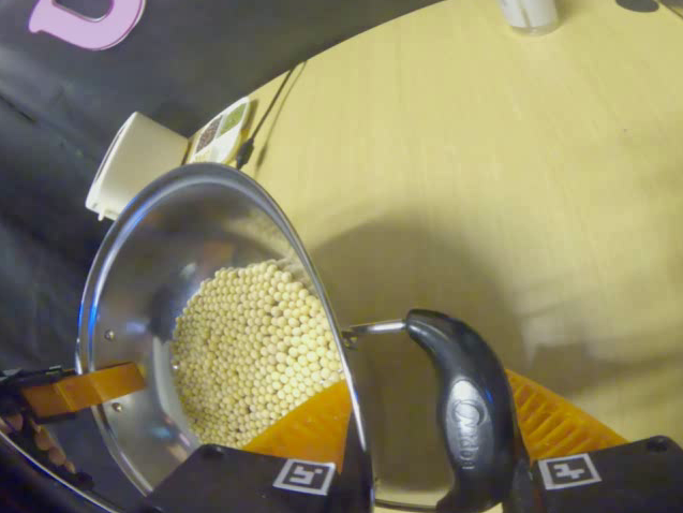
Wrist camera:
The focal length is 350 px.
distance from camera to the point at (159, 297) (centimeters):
26.4
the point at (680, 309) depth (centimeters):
13.1
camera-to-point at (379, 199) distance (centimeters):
31.0
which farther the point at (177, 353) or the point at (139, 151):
point at (139, 151)
